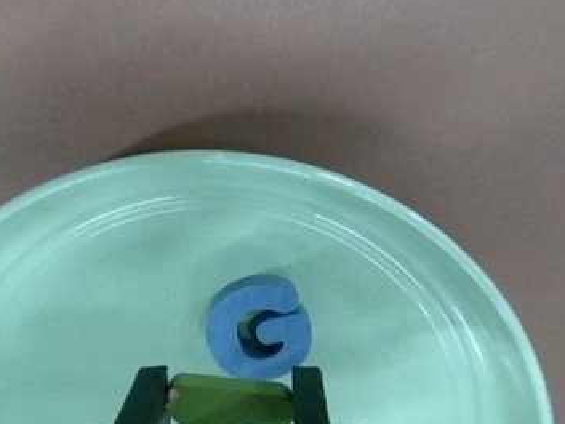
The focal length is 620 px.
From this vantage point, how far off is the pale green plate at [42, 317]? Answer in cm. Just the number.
18.9

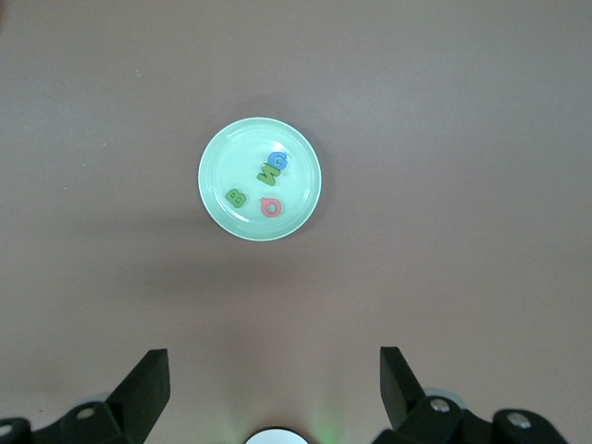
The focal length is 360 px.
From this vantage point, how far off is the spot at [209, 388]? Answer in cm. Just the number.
67.5

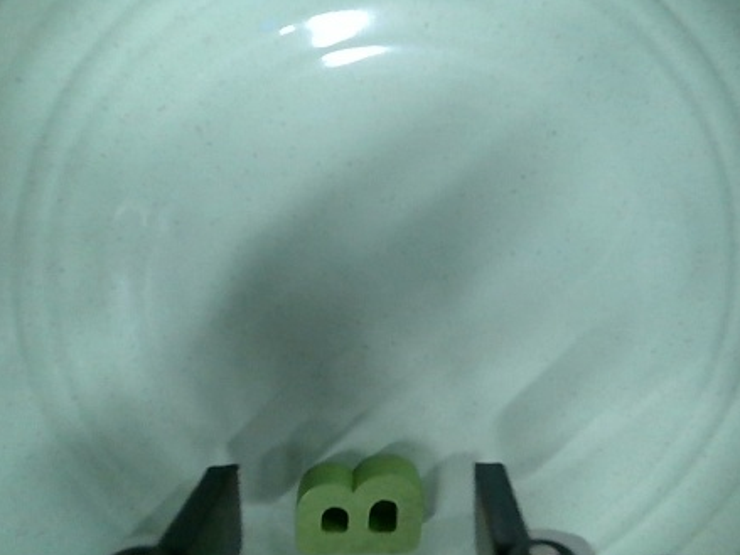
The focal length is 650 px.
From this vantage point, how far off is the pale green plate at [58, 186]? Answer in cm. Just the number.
13.4

